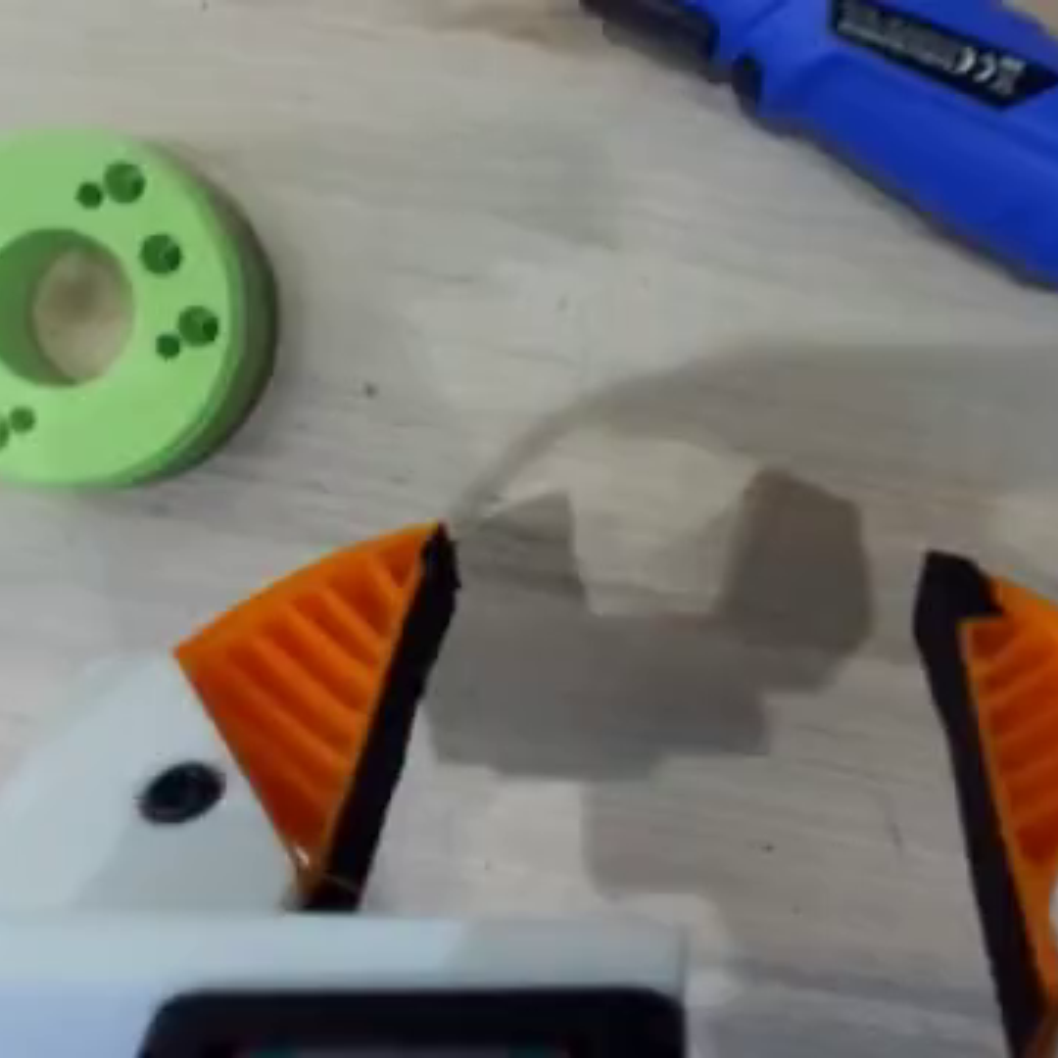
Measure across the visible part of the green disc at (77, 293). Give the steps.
Real span ≈ 8.3 cm
Endpoints: (77, 133), (77, 483)
Span in pixels = 483 − 133 = 350 px
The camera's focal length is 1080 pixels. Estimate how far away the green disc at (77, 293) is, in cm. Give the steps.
Depth = focal length × real span ÷ span in pixels = 1080 × 8.3 ÷ 350 = 25.6 cm
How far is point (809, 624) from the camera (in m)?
0.275
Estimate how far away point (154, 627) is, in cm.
27.9
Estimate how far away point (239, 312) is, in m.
0.257
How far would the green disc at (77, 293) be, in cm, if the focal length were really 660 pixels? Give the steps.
Depth = focal length × real span ÷ span in pixels = 660 × 8.3 ÷ 350 = 15.7 cm
